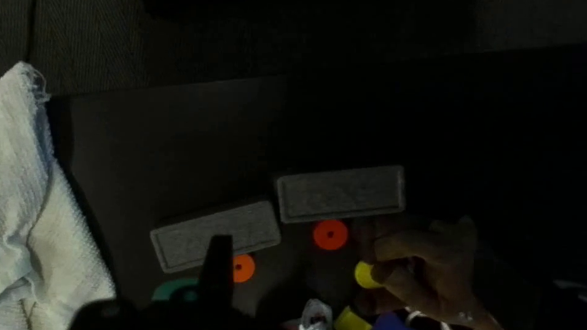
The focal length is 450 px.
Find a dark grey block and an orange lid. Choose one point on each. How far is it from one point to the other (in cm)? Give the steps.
Dark grey block: pixel (358, 192), depth ≈ 44.3 cm
Orange lid: pixel (331, 232), depth ≈ 47.5 cm
Gap in the image plane ≈ 4.8 cm
Depth gap = 47.5 - 44.3 = 3.2 cm
Straight-line distance = √(gap in the image plane² + depth gap²) = √(4.8² + 3.2²) = 5.8 cm
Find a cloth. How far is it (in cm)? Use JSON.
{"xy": [19, 270], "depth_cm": 43.8}
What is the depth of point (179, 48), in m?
1.137
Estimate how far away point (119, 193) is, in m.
0.460
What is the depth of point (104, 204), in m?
0.462
